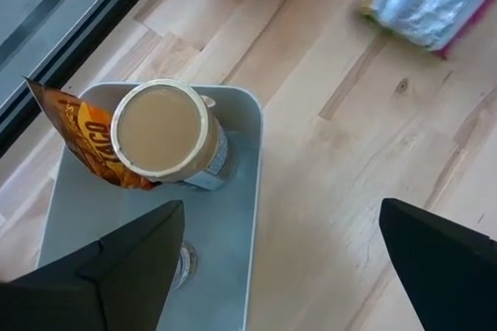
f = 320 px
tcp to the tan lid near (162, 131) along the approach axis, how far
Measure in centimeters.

Approx. 8.1 cm

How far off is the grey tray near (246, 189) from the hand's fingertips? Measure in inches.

Approx. 6.9 in

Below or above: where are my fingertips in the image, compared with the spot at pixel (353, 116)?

Below

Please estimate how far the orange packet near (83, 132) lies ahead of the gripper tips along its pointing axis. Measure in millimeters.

Approx. 106 mm

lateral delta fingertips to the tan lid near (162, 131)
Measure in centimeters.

Left by 6.3 cm

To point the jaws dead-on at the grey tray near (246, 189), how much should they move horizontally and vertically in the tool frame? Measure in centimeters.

Left by 1.7 cm, down by 6.9 cm

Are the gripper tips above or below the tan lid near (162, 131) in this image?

Below

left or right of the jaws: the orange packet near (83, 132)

Left

